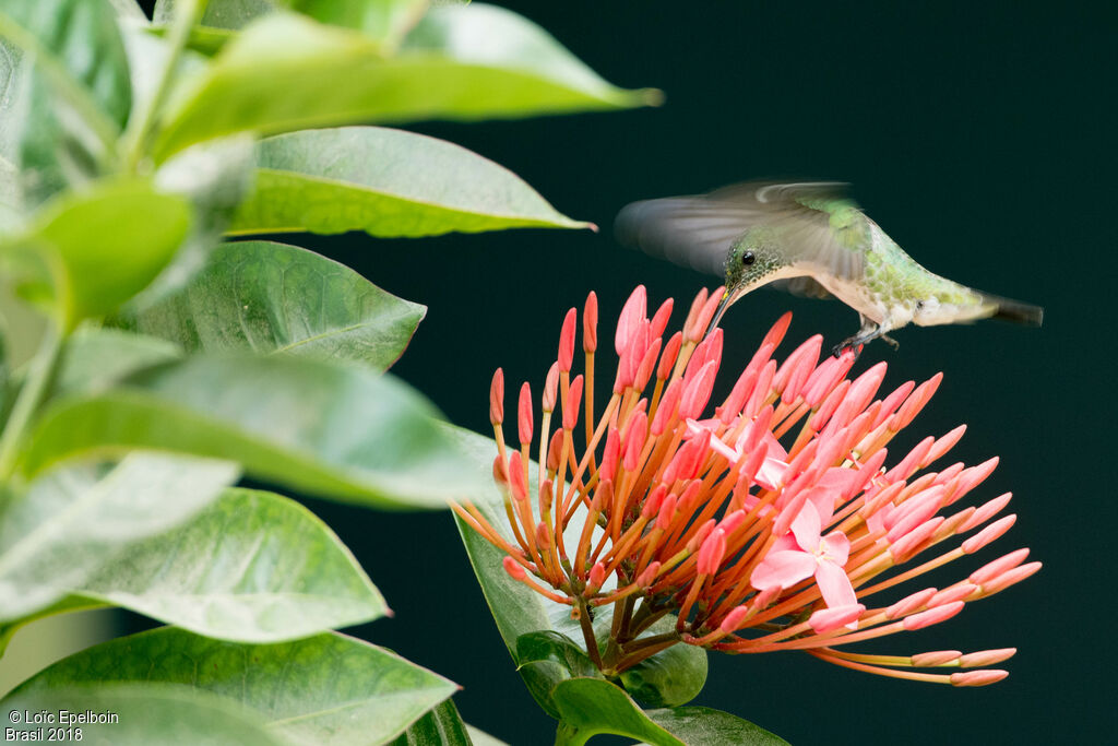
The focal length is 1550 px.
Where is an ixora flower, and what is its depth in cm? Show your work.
Pixel: (741, 501)
Edges: (496, 434), (1032, 572)
Span in the image = sqrt((1032 - 496)^2 + (572 - 434)^2) = 553 px
Physical span ≈ 9.1 cm
Distance = focal length * physical span / span in the image = 1550 * 9.1 / 553 = 25.5 cm
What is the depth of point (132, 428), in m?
0.179
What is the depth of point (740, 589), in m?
0.248
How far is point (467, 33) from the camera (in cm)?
18.3
